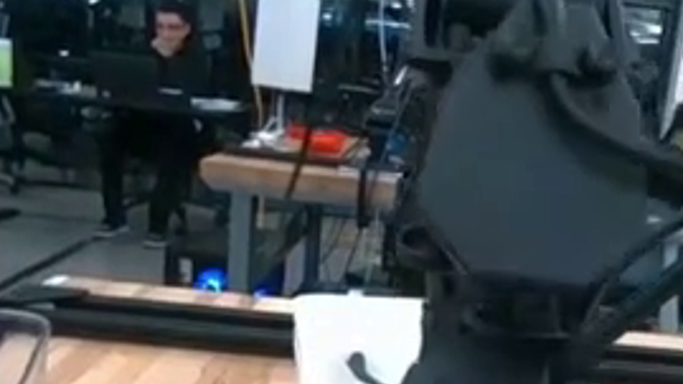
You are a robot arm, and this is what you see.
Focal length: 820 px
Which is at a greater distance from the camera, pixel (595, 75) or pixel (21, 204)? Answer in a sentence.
Measured from the camera, the farther of pixel (595, 75) and pixel (21, 204) is pixel (21, 204).
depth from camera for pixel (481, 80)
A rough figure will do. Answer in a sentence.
The image puts pixel (481, 80) at a depth of 22 cm.
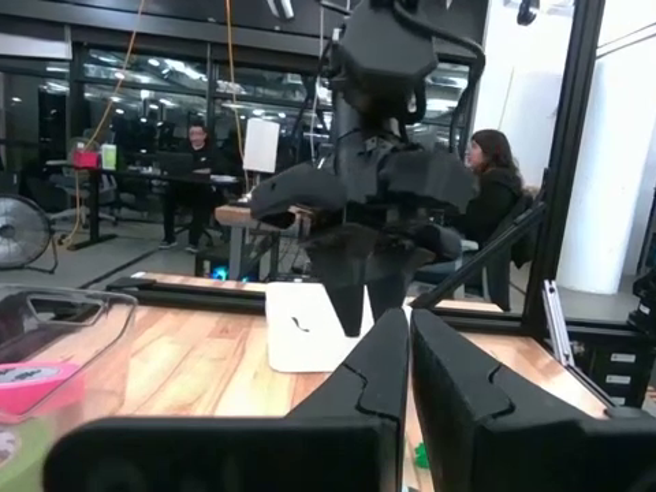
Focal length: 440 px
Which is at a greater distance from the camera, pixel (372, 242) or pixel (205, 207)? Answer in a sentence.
Measured from the camera, the farther of pixel (372, 242) and pixel (205, 207) is pixel (205, 207).
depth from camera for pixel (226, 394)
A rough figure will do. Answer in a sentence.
The image puts pixel (226, 394) at a depth of 51 cm.
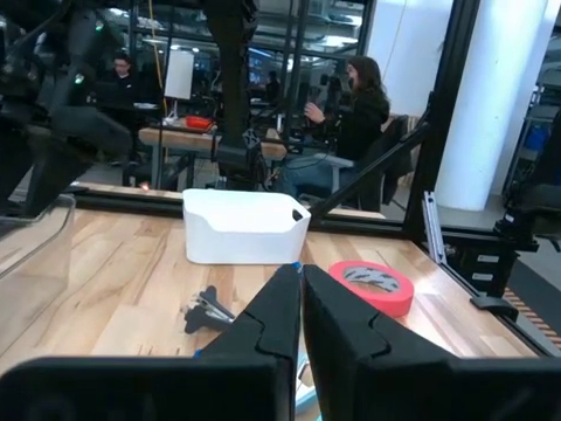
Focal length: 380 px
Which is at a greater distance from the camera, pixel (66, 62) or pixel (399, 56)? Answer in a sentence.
Measured from the camera, the farther of pixel (66, 62) and pixel (399, 56) is pixel (399, 56).
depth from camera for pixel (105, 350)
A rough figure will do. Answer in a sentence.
The image puts pixel (105, 350) at a depth of 36 cm.
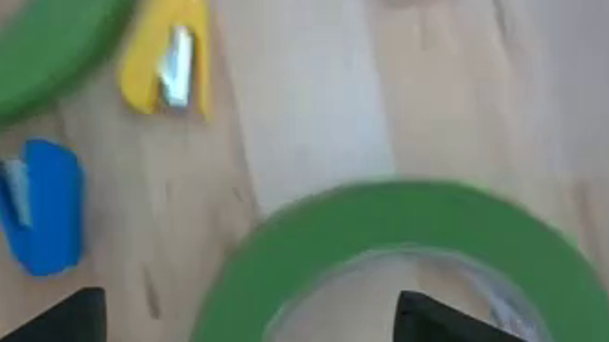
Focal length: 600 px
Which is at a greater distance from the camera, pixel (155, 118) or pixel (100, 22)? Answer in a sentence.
Measured from the camera, the farther of pixel (155, 118) and pixel (100, 22) is pixel (155, 118).
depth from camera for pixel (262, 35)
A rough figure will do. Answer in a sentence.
The image puts pixel (262, 35) at a depth of 19 cm.
